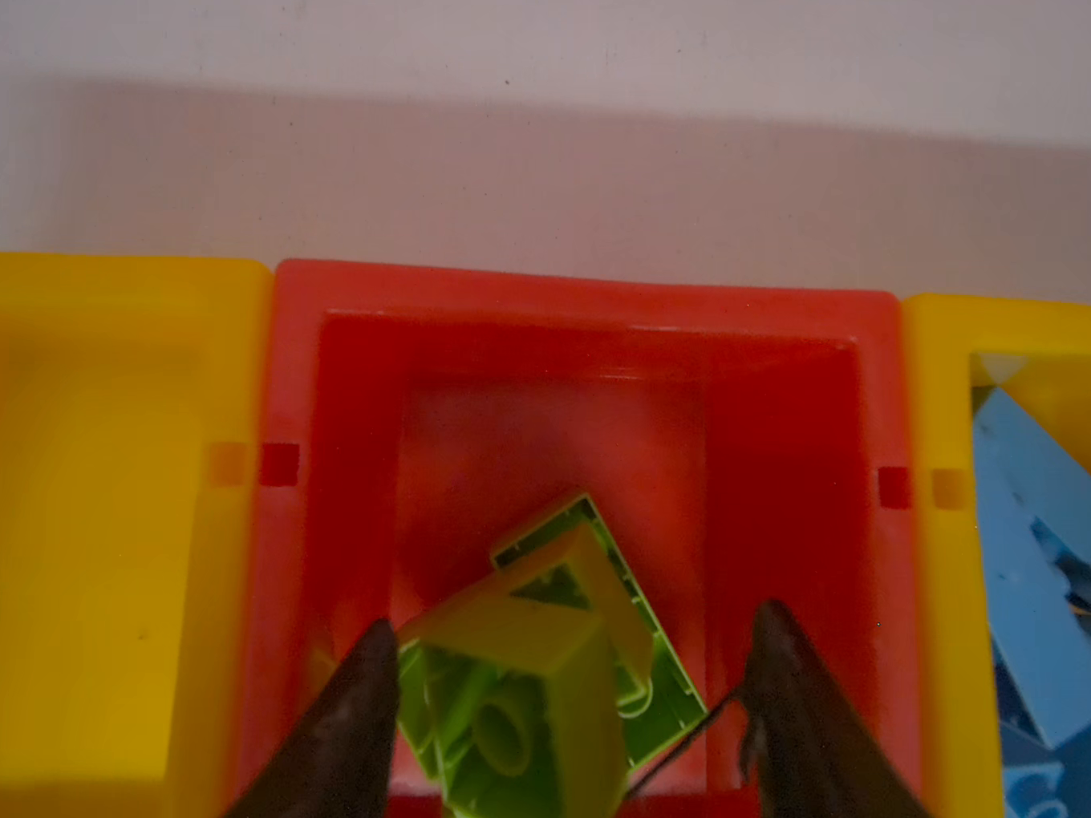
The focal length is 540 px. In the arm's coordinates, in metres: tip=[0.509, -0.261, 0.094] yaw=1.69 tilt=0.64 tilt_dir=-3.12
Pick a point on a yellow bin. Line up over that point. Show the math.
Yellow bin: pixel (6, 412)
Going straight down, the gripper lands at: (523, 659)
Offset right in the picture ≈ -0.153 m
Offset up in the picture ≈ 0.044 m
Picture right, in the arm's axes = (cos(yaw), sin(yaw)) = (cos(1.69), sin(1.69)) = (-0.119, 0.993)
Picture up, in the arm's axes = (-sin(yaw), cos(yaw)) = (-0.993, -0.119)
Move = offset right * picture right + offset up * picture up = -0.153 * (-0.119, 0.993) + 0.044 * (-0.993, -0.119) = (-0.025, -0.157) m
Target = tip + move = (0.509, -0.261) + (-0.025, -0.157) = (0.484, -0.418) m
Distance to move = sqrt((-0.025)^2 + (-0.157)^2) = 0.159 m
Lined up to begin with (within 0.02 m)? 0.159 >= 0.02, so no
